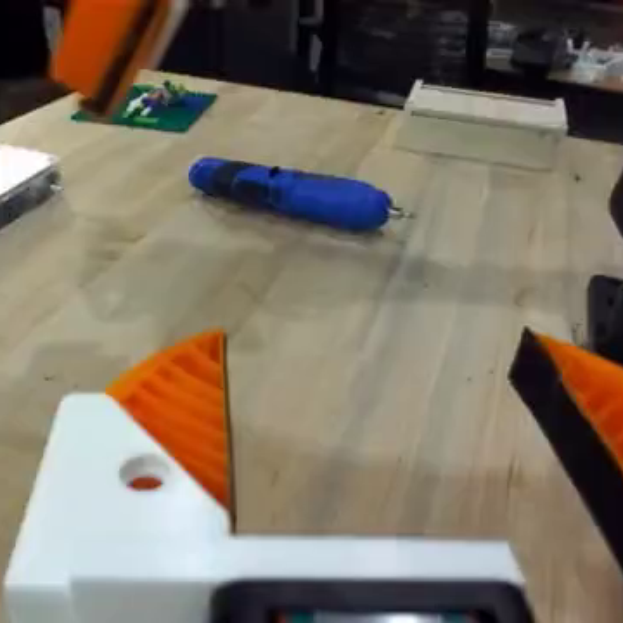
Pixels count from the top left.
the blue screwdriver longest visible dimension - 0.207 m
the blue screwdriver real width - 0.046 m
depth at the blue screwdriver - 0.598 m
